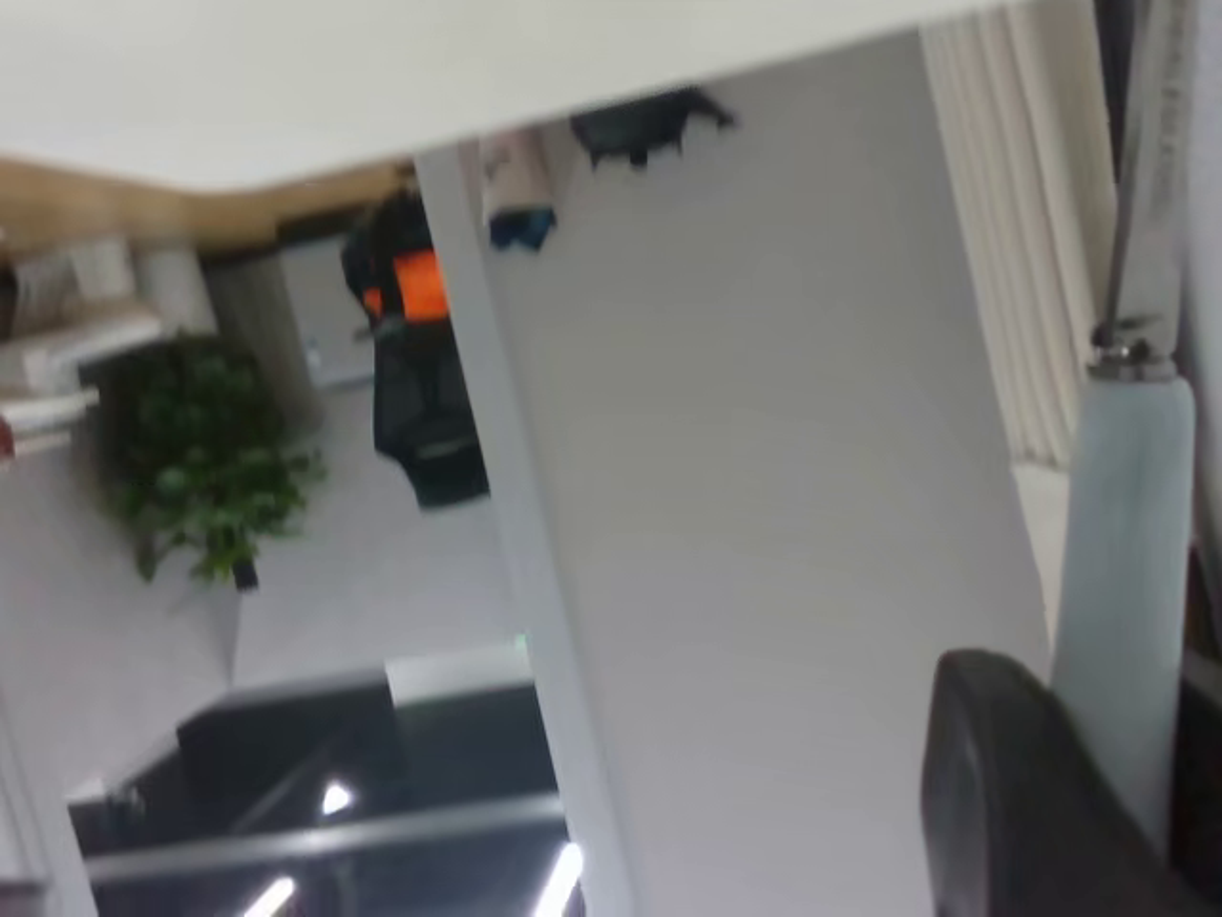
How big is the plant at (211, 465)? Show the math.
Actual span ≈ 100.9 cm
Edges: (168, 342), (247, 564)
Span in the image = √((247 - 168)² + (564 - 342)²) = 236 px
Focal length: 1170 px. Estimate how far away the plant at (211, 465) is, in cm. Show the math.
Distance = focal length × actual span / span in the image = 1170 × 100.9 / 236 = 500.2 cm
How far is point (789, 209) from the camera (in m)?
1.472
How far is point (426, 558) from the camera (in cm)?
497.7
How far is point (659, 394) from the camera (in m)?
1.571
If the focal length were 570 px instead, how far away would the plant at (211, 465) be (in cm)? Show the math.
Distance = focal length × actual span / span in the image = 570 × 100.9 / 236 = 243.7 cm
